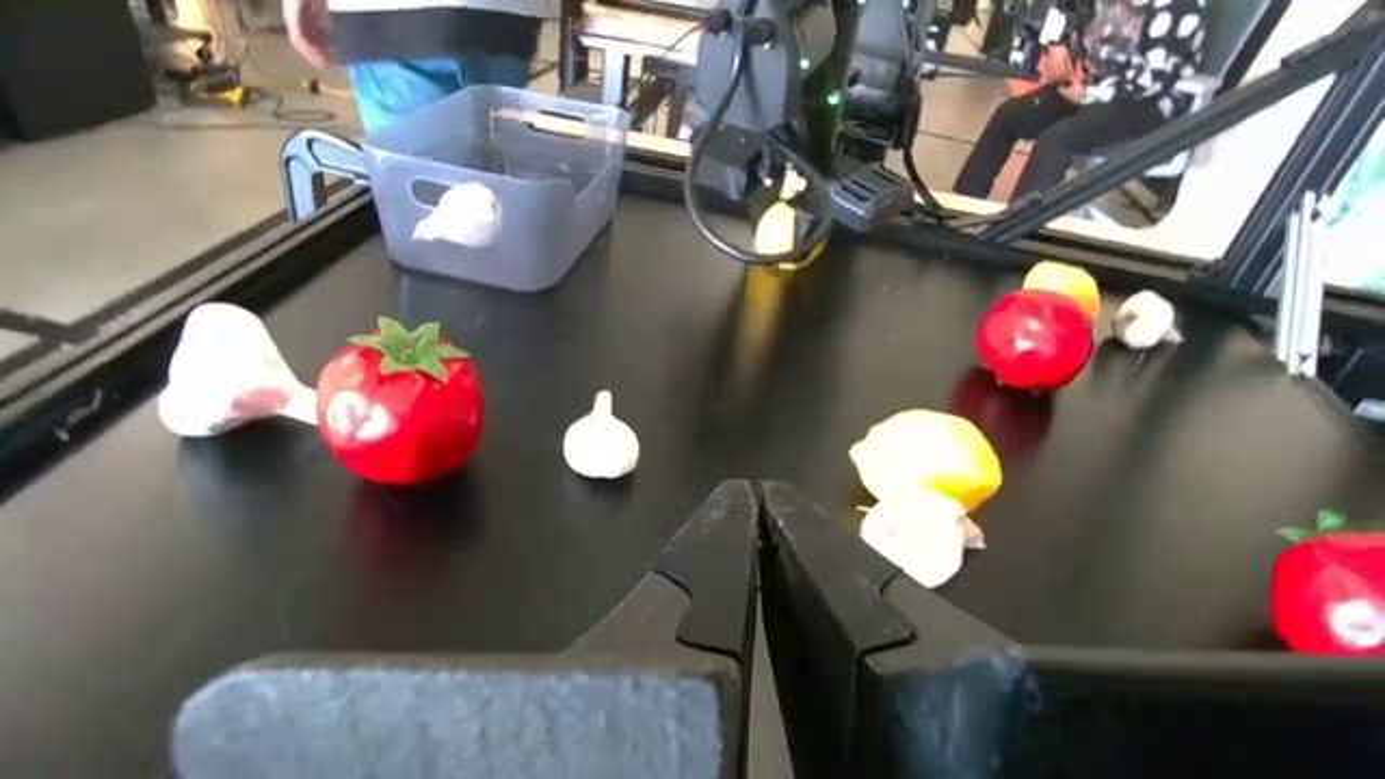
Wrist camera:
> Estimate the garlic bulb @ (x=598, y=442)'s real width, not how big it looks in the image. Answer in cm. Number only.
3.1
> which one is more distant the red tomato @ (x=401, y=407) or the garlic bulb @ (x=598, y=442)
garlic bulb
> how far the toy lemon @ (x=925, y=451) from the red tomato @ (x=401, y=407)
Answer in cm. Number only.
23.1
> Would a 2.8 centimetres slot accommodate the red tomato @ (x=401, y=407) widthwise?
no
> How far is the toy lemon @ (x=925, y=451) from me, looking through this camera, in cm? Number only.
32.6
